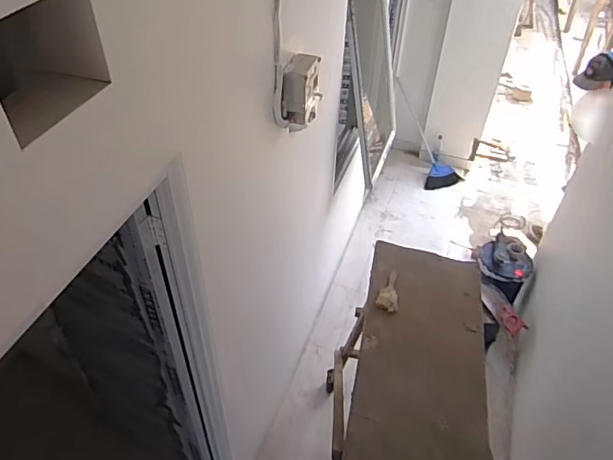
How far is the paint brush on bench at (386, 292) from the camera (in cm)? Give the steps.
Edges: (390, 273), (390, 313)
Actual size ≈ 15.2 cm
Size in the image = 313 - 273 = 40 px
Focal length ≈ 480 px
Distance = focal length × actual size / size in the image = 480 × 15.2 / 40 = 182.4 cm
